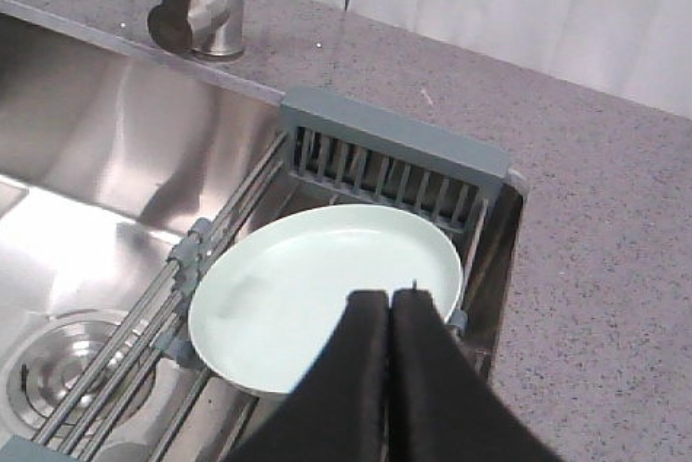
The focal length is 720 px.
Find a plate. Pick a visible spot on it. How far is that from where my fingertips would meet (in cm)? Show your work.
Where the fingertips would meet: pixel (396, 343), depth ≈ 12.0 cm
Plate: pixel (268, 305), depth ≈ 49.9 cm
Ahead = object depth − fingertip depth = 49.9 − 12.0 = 37.9 cm
Right of the fingertips ≈ -8.8 cm
Down from the fingertips ≈ 6.9 cm
Total distance = √(ahead² + right² + down²) = √(37.9² + (-8.8)² + 6.9²) = 39.5 cm
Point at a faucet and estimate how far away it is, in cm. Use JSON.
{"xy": [197, 18], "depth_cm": 55.4}
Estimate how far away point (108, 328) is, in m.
0.61
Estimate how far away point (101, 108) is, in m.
0.65
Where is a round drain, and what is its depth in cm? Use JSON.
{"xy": [41, 370], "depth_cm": 58.6}
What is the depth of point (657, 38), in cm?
66.7
